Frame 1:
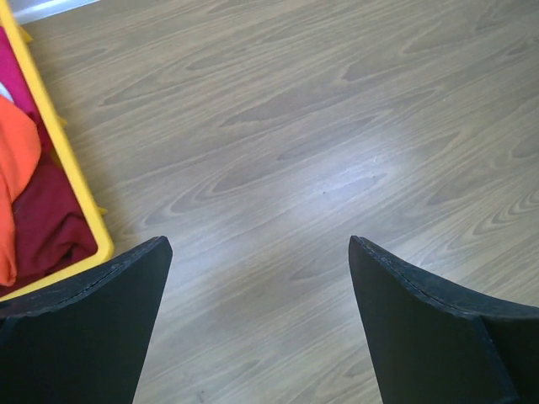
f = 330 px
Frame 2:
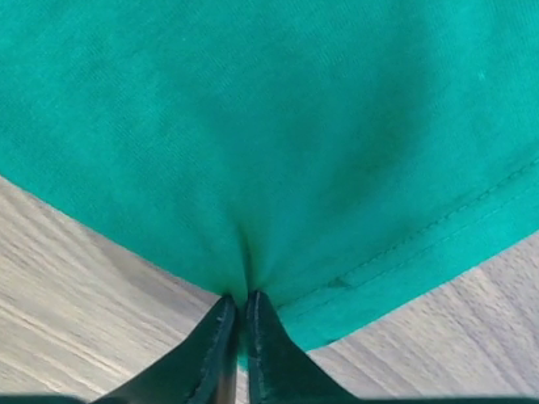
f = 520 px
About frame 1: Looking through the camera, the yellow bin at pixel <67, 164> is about 13.7 inches away.
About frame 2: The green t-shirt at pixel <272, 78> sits 4.5 inches from the camera.
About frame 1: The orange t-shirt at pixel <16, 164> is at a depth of 13.3 inches.
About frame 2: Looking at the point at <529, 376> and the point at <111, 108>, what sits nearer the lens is the point at <111, 108>.
